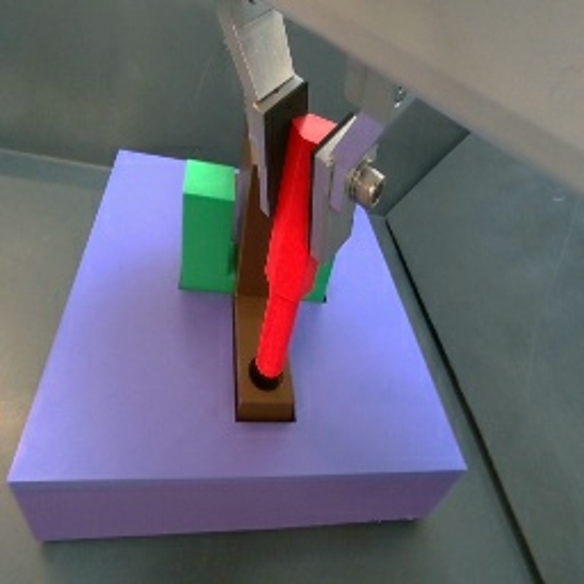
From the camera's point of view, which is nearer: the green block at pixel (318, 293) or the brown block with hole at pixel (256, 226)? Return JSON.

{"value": "brown block with hole"}

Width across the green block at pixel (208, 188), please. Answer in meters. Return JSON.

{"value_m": 0.028}

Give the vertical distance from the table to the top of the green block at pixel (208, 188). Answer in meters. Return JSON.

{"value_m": 0.108}

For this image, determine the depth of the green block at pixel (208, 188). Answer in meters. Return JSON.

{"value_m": 0.209}

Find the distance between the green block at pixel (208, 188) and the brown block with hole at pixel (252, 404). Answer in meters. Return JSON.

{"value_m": 0.097}

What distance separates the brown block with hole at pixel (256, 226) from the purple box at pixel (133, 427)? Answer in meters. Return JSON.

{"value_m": 0.102}

